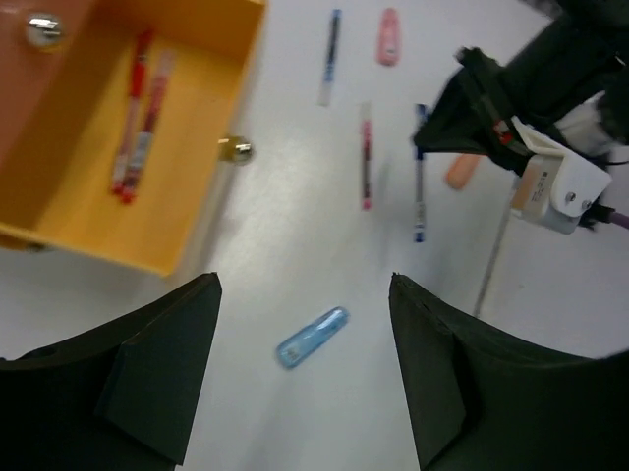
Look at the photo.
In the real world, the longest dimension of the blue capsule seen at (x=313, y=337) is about 8.9 centimeters.
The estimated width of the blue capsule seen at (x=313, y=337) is 2.4 centimeters.
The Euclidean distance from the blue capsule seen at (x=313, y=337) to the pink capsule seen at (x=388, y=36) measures 40.0 centimeters.
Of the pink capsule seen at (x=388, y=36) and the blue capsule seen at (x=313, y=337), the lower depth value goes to the blue capsule.
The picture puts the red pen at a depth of 46.9 centimeters.
